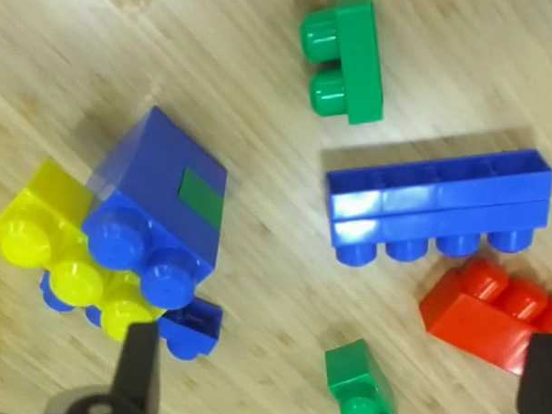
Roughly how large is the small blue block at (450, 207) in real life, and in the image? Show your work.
Physical size ≈ 12.6 cm
Edges: (330, 219), (549, 198)
Size in pixels = √((549 - 330)² + (219 - 198)²) = 220 px
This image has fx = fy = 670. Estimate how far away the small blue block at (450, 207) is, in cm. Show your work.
Distance = focal length · physical size / size in pixels = 670 · 12.6 / 220 = 38.4 cm
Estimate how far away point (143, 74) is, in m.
0.395
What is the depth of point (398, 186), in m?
0.392
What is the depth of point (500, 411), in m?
0.531
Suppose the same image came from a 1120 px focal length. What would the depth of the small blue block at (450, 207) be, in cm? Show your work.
Distance = focal length · physical size / size in pixels = 1120 · 12.6 / 220 = 64.1 cm
